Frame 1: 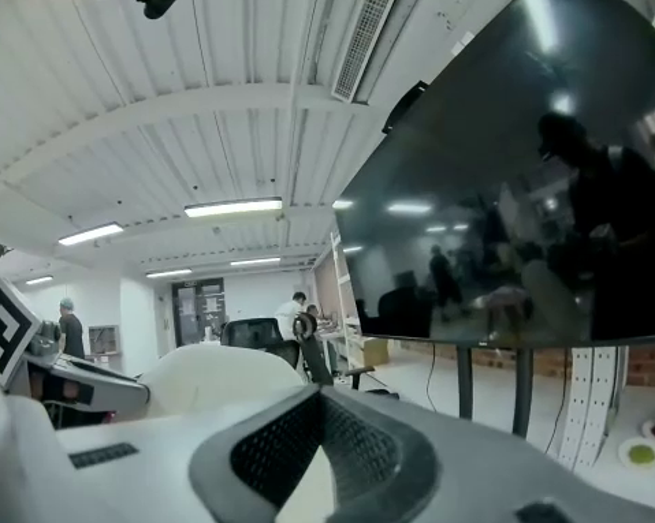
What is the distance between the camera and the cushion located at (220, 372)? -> approximately 21.3 centimetres
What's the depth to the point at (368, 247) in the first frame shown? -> approximately 82.3 centimetres
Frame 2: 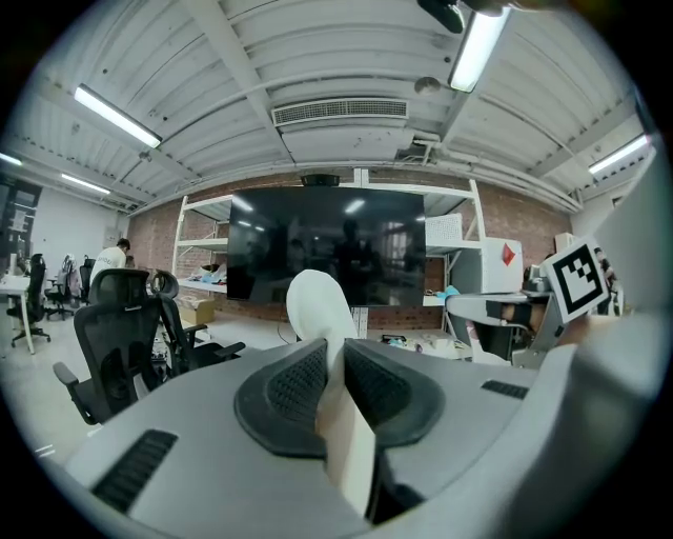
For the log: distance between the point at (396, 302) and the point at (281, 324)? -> approximately 134.2 centimetres
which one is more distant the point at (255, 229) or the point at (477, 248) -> the point at (477, 248)
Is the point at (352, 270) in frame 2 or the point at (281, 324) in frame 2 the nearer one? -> the point at (352, 270) in frame 2
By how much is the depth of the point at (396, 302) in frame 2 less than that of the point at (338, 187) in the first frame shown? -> 202.8 centimetres
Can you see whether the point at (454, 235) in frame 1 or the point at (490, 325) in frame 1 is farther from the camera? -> the point at (454, 235) in frame 1
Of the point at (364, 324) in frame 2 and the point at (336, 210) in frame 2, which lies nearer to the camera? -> the point at (336, 210) in frame 2
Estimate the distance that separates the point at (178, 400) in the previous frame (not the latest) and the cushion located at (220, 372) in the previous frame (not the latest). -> approximately 6.2 centimetres
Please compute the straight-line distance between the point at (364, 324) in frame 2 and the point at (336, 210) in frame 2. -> approximately 73.9 centimetres
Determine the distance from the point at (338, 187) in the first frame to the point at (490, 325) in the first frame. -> approximately 278.3 centimetres
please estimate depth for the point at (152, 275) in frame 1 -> approximately 376.7 centimetres
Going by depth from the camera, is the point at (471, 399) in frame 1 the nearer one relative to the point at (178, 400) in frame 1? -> no
